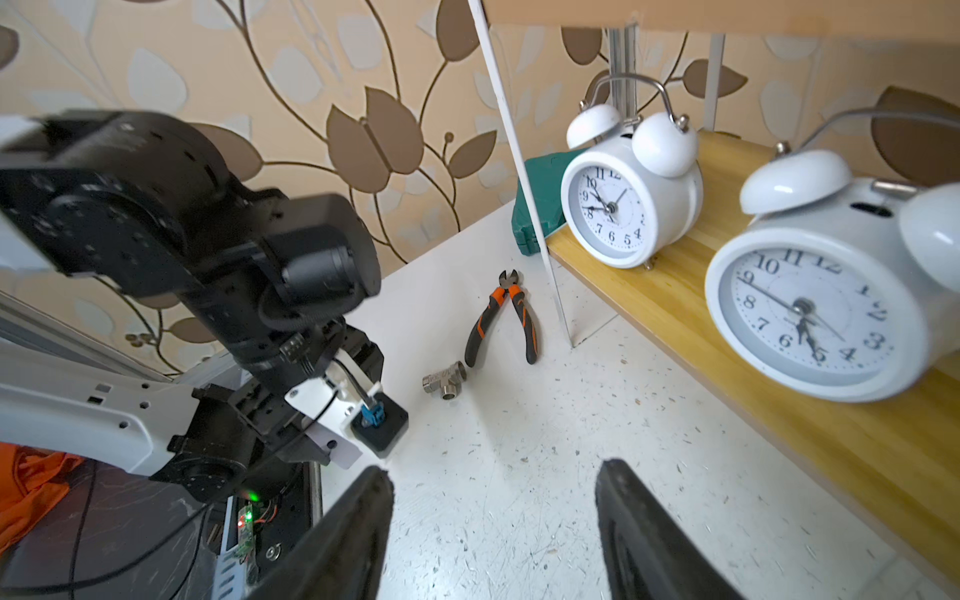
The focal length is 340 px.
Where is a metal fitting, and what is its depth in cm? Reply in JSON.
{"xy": [445, 380], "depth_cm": 41.6}
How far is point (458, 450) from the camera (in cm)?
37.5
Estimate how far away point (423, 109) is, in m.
0.555
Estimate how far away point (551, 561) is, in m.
0.292
